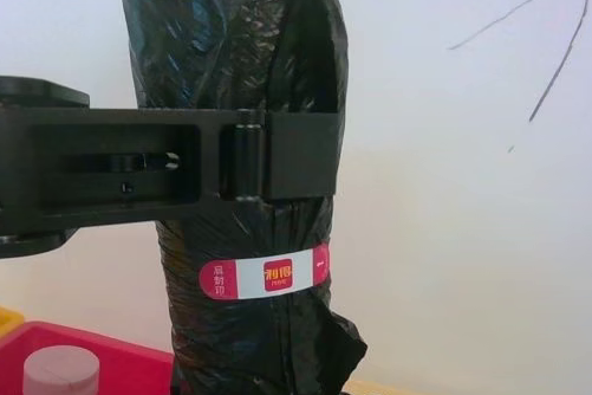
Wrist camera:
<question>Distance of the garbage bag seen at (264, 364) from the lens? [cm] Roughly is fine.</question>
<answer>12</answer>
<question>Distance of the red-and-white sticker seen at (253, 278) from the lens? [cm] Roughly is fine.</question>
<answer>11</answer>
